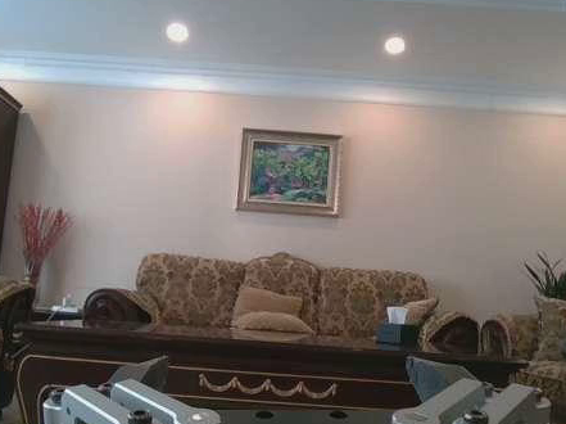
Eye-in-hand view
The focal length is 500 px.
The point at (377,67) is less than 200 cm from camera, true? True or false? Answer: False.
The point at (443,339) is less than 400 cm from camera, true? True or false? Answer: True.
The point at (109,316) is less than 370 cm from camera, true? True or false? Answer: True.
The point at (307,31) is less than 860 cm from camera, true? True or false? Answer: True.
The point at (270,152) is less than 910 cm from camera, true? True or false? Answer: True.
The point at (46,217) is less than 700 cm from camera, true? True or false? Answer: True.
